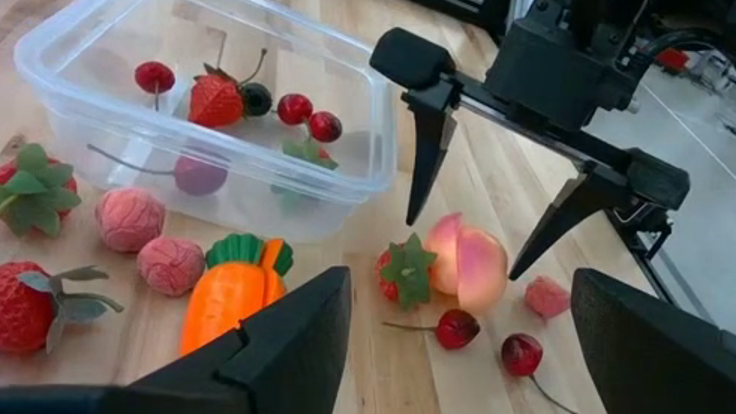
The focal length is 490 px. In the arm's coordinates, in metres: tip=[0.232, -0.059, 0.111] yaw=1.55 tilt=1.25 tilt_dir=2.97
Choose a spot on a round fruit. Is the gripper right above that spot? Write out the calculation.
Round fruit: at (468, 261)
Going straight down, the gripper lands: below the image
Gap right in the image: about 0.067 m
Gap up in the image: about 0.121 m
Image right, in the arm's axes = (cos(yaw), sin(yaw)) = (cos(1.55), sin(1.55)) = (0.021, 1.000)
Image up, in the arm's axes = (-sin(yaw), cos(yaw)) = (-1.000, 0.021)
Move = gap right * image right + gap up * image up = 0.067 * (0.021, 1.000) + 0.121 * (-1.000, 0.021) = (-0.120, 0.070) m
Target = tip + move = (0.232, -0.059) + (-0.120, 0.070) = (0.112, 0.011) m
Length of the move = sqrt((-0.120)^2 + 0.070^2) = 0.139 m
Lined up (within 0.02 m)? 0.139 >= 0.02, so no
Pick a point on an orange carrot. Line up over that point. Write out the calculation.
Orange carrot: at (228, 296)
Going straight down, the gripper lands: below the image
Gap right in the image: about -0.050 m
Gap up in the image: about 0.051 m
Image right, in the arm's axes = (cos(yaw), sin(yaw)) = (cos(1.55), sin(1.55)) = (0.021, 1.000)
Image up, in the arm's axes = (-sin(yaw), cos(yaw)) = (-1.000, 0.021)
Move = gap right * image right + gap up * image up = -0.050 * (0.021, 1.000) + 0.051 * (-1.000, 0.021) = (-0.052, -0.049) m
Target = tip + move = (0.232, -0.059) + (-0.052, -0.049) = (0.180, -0.108) m
Length of the move = sqrt((-0.052)^2 + (-0.049)^2) = 0.071 m
Lined up already (within 0.02 m)? 0.071 >= 0.02, so no
